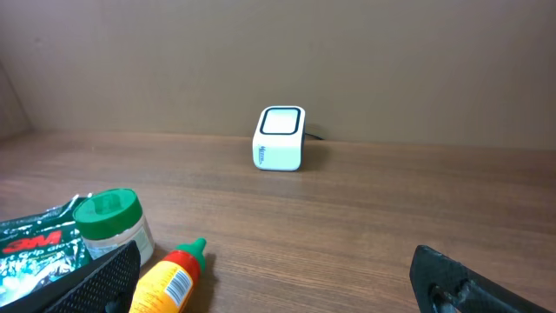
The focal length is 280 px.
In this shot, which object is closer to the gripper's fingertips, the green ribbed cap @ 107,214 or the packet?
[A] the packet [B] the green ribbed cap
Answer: B
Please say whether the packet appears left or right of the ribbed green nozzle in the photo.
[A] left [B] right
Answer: A
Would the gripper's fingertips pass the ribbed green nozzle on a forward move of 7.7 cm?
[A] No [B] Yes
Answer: A
